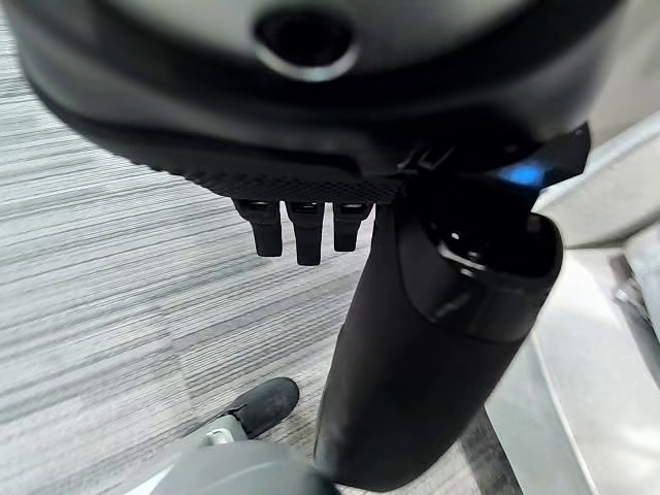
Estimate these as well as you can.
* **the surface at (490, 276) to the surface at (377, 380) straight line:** 35 mm
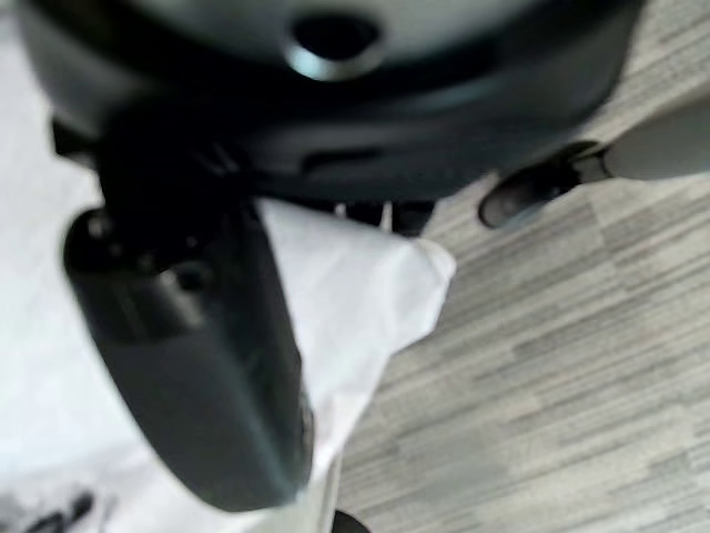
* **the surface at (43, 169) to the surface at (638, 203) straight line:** 715 mm
